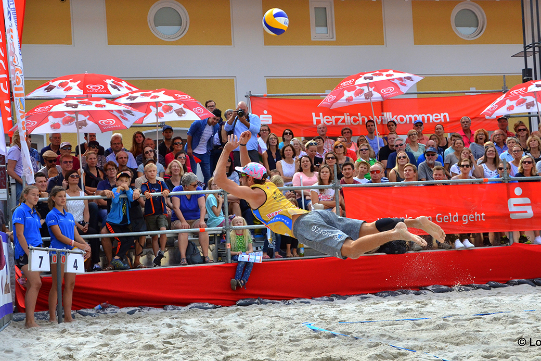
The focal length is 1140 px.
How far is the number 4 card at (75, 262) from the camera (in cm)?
1407.8
